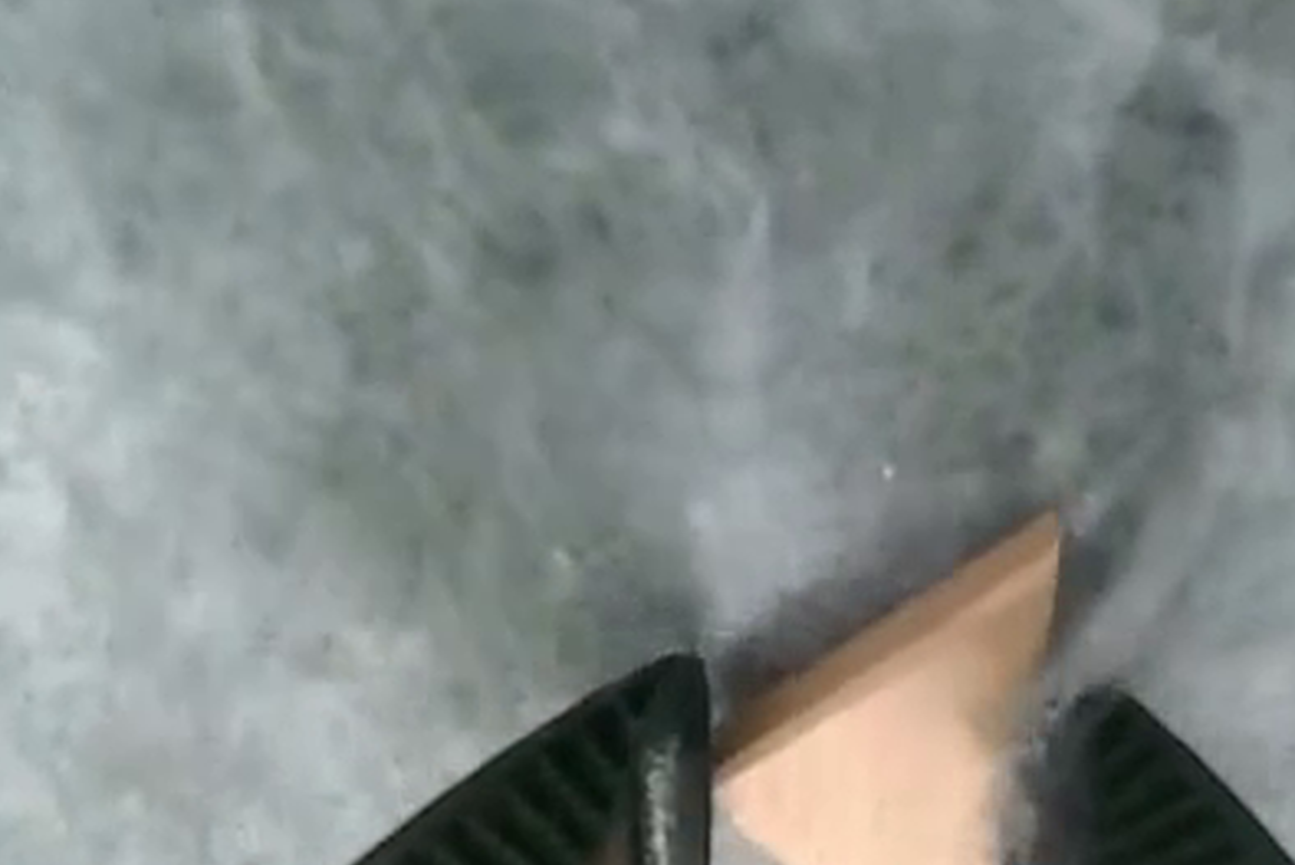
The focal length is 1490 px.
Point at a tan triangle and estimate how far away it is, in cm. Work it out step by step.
Pixel: (866, 767)
Edges: (737, 722), (1001, 775)
Apparent size = √((1001 − 737)² + (775 − 722)²) = 269 px
Actual size ≈ 2.1 cm
Depth = focal length × actual size / apparent size = 1490 × 2.1 / 269 = 11.6 cm
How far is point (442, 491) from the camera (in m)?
0.120
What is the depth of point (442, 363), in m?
0.115
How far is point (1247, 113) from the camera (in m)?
0.099
